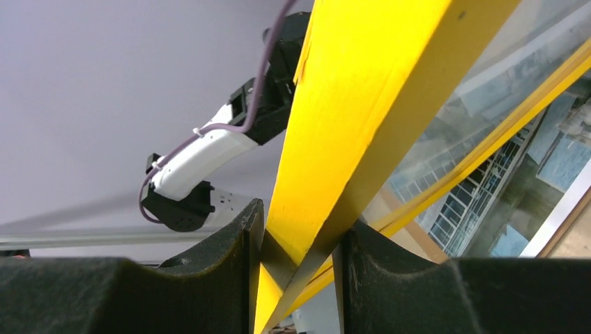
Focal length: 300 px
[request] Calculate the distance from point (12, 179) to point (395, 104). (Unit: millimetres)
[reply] Around 1023 mm.
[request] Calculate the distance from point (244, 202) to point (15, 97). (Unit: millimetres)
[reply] Around 587 mm.
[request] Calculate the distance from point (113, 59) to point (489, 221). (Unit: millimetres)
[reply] Around 807 mm.
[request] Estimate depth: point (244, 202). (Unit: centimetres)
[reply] Around 59.9 cm.
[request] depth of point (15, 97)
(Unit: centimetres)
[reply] Around 67.7 cm.
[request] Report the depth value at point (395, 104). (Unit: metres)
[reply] Around 0.062 m.
